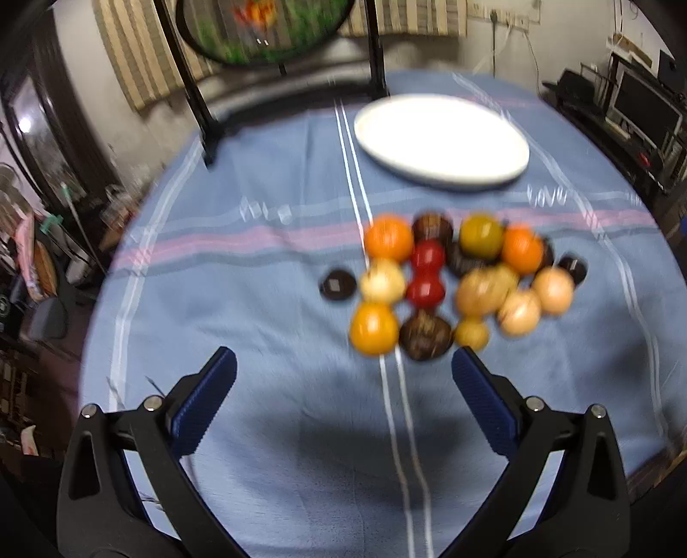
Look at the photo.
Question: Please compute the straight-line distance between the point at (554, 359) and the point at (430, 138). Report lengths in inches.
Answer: 13.3in

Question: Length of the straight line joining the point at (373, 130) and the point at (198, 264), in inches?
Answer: 12.1in

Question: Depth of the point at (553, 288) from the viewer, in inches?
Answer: 7.0in

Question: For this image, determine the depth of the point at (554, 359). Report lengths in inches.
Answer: 6.5in

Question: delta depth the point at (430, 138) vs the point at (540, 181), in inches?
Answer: 2.9in

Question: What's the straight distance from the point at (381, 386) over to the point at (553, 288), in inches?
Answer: 6.8in

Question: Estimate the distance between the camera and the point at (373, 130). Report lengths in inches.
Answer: 14.1in

